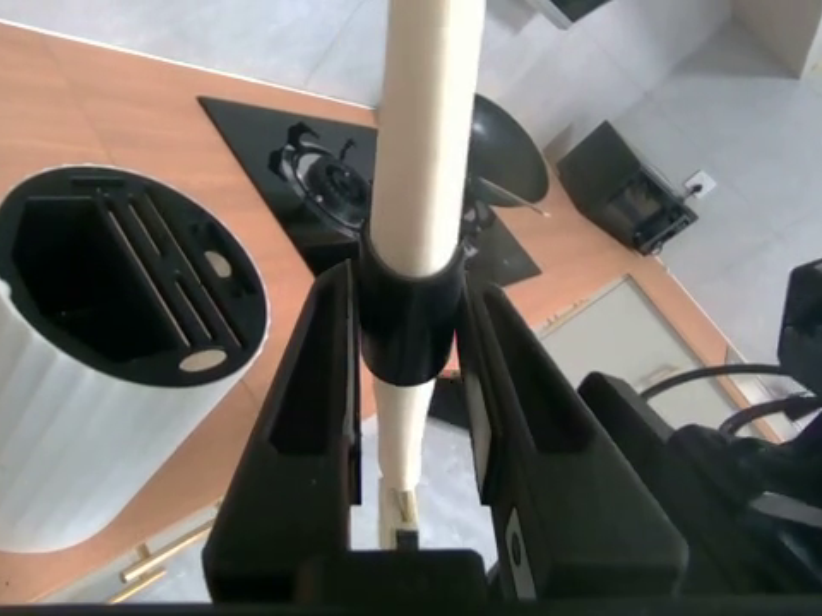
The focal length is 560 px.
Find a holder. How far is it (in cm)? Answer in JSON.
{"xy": [77, 497], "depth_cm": 26.3}
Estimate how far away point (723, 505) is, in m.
0.147
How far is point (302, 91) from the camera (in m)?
0.948
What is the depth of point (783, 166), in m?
1.535
